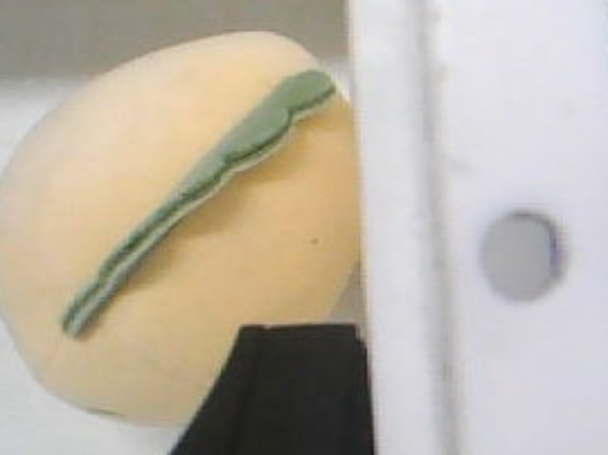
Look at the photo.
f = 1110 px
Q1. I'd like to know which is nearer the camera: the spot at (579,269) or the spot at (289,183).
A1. spot at (579,269)

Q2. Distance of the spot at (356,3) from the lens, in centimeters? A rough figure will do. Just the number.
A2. 9

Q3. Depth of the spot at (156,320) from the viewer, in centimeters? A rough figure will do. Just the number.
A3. 24

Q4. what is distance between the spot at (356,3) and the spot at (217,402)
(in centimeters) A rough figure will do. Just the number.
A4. 4

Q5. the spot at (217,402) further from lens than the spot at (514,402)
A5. yes

